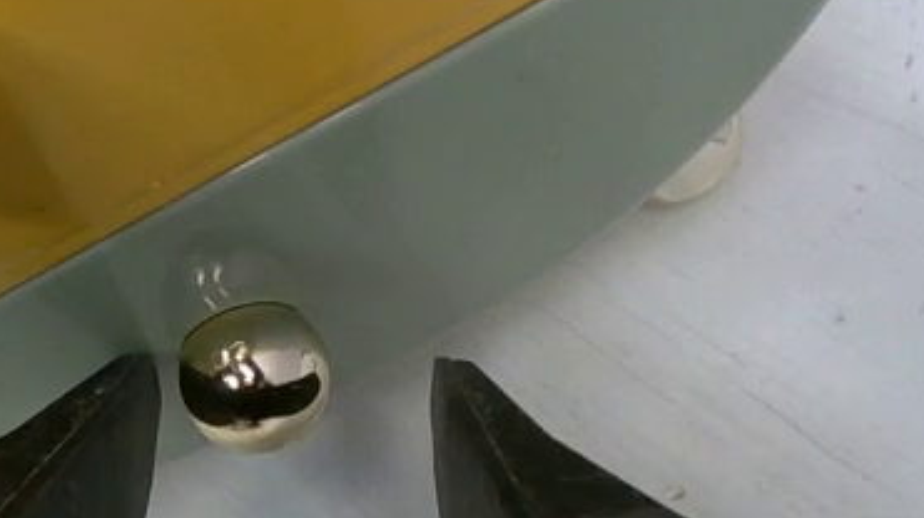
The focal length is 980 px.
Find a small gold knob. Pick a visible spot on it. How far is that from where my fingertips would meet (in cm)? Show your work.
Where the fingertips would meet: pixel (289, 381), depth ≈ 14.9 cm
Small gold knob: pixel (250, 374), depth ≈ 13.1 cm
Forward = object depth - fingertip depth = 13.1 - 14.9 = -1.8 cm
Right of the fingertips ≈ -0.5 cm
Down from the fingertips ≈ -0.3 cm
Total distance = √(forward² + right² + down²) = √((-1.8)² + (-0.5)² + (-0.3)²) = 1.9 cm
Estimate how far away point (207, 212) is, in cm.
11.7
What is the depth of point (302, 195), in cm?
11.9
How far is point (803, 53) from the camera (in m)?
0.194
